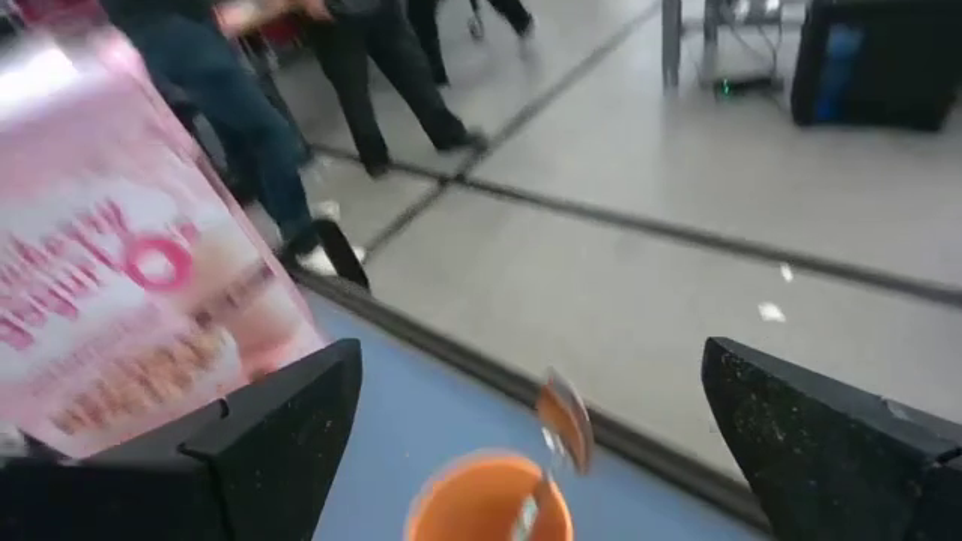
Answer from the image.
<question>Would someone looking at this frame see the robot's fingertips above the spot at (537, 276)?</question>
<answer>no</answer>
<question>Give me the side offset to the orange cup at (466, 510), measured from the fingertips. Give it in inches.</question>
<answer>0.8 inches left</answer>
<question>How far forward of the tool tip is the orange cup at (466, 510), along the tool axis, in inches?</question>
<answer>around 3.8 inches</answer>
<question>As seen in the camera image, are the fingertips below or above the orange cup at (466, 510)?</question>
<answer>above</answer>
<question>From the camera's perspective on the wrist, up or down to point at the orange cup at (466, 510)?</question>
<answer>down</answer>
